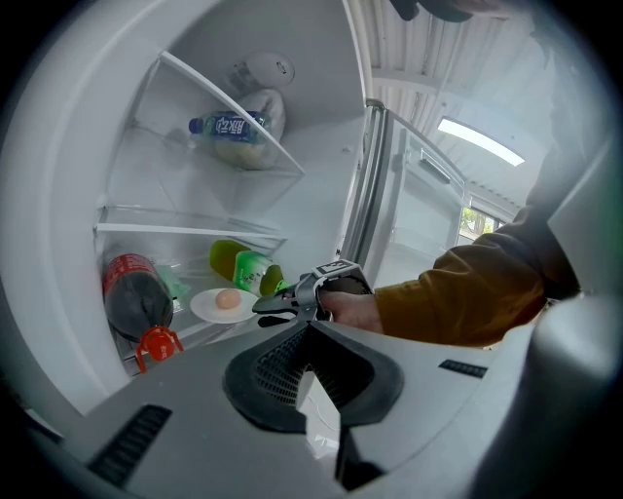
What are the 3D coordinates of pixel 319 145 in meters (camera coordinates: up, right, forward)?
(0.314, 0.029, 0.389)

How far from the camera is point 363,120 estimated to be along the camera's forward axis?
0.338 m

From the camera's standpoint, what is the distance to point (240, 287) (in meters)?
0.377

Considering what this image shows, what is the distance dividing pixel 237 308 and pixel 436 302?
1.110 ft

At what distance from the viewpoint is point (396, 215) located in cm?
34.1

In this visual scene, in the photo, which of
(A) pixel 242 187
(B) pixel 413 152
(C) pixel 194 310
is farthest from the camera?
(A) pixel 242 187

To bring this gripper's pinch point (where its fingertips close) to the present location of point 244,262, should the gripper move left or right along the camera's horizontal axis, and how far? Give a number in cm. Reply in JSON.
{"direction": "left", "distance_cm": 17.9}

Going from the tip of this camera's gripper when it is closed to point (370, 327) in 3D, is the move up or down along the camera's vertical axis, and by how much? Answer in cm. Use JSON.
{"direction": "down", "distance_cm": 3.5}

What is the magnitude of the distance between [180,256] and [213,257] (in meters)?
0.109

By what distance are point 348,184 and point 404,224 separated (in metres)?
0.194

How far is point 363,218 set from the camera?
0.360 m

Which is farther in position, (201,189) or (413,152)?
(201,189)

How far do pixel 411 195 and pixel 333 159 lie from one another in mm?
252

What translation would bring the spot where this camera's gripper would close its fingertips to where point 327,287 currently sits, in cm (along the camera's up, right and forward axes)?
(-0.3, 1.8, 10.0)

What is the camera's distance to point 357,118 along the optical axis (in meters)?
0.343

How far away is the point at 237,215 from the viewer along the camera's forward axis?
504 mm

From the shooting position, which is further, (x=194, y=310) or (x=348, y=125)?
(x=348, y=125)

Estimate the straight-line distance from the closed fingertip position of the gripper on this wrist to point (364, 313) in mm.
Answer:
76

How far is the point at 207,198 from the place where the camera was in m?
0.424

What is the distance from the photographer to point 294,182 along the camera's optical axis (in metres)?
0.422

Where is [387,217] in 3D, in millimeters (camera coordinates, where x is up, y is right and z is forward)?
(82, 201, 349)

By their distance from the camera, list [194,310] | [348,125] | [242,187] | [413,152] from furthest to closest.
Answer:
[242,187] → [348,125] → [413,152] → [194,310]

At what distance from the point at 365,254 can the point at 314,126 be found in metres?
0.430

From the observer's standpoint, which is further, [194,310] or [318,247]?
[318,247]

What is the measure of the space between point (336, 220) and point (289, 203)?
0.153 meters

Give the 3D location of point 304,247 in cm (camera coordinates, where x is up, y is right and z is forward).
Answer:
(0.7, -1.7, 42.2)

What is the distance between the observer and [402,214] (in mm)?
367
